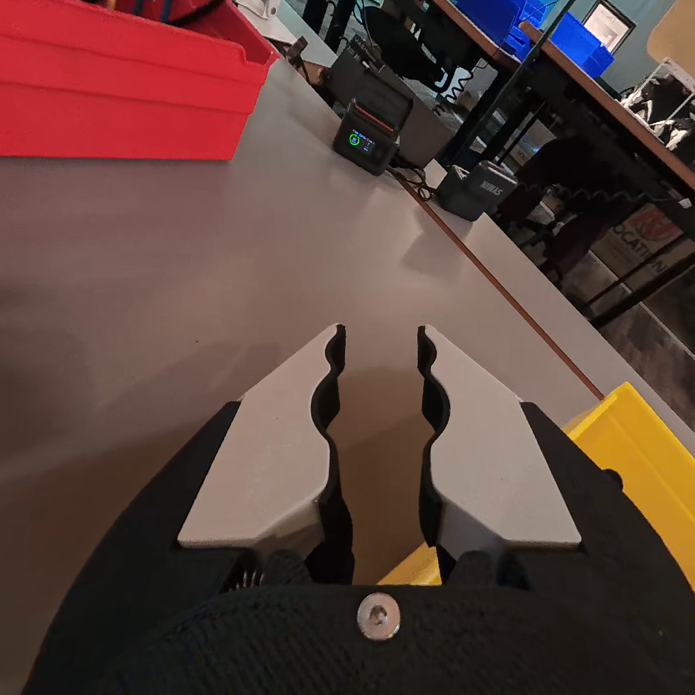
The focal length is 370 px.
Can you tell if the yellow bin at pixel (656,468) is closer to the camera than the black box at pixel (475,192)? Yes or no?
Yes.
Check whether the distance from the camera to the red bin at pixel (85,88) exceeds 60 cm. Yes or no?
No.
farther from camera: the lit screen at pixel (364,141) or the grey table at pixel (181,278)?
The lit screen.
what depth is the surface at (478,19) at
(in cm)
154.3 cm.
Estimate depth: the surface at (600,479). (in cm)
6.8 cm.
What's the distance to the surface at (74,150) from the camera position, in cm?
28.8 cm.
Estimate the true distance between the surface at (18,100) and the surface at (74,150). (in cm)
4.4 cm.
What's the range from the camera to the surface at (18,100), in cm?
24.4 cm.
